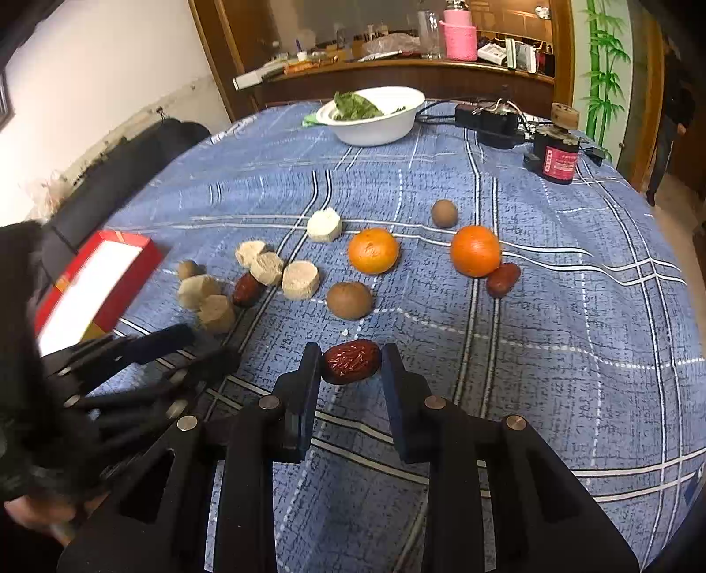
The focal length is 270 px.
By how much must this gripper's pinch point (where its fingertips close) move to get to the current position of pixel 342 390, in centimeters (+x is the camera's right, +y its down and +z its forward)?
(-0.5, 1.9, 0.8)

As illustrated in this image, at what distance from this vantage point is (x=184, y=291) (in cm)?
18.1

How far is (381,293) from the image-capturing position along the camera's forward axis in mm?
175

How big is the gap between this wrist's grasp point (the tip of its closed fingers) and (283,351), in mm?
52

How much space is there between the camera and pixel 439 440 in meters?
0.062

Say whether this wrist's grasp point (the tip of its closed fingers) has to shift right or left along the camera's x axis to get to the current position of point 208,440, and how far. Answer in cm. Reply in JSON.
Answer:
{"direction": "left", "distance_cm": 4.2}

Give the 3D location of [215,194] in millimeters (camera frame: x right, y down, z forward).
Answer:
(-176, -123, 312)

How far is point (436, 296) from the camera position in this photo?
165 millimetres

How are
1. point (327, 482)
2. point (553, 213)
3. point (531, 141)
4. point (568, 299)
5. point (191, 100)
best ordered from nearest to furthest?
1. point (327, 482)
2. point (568, 299)
3. point (553, 213)
4. point (531, 141)
5. point (191, 100)

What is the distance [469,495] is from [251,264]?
20.6 cm

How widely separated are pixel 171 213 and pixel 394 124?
0.336 m

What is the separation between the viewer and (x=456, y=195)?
0.212 metres

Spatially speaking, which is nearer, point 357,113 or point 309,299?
point 309,299

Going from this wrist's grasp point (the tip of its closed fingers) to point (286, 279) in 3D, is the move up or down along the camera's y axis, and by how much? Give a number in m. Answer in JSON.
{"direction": "up", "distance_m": 0.042}

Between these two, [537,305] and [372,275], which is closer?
[537,305]

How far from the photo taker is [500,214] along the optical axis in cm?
19.2

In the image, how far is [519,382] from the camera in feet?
0.388

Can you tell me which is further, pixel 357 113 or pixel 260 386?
pixel 357 113

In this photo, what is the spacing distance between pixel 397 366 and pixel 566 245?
172 millimetres

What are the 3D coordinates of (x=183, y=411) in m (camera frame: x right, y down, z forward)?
(-0.068, 0.051, 0.087)

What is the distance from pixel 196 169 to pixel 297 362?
18.64 inches

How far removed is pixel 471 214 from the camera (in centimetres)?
20.5

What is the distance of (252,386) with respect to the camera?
0.484ft

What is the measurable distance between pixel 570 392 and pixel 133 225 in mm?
577

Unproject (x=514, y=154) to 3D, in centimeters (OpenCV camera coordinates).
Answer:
(21.2, -17.1, 26.9)

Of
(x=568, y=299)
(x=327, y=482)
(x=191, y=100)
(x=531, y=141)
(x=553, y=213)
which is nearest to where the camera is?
(x=327, y=482)

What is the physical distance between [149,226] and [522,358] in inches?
18.64
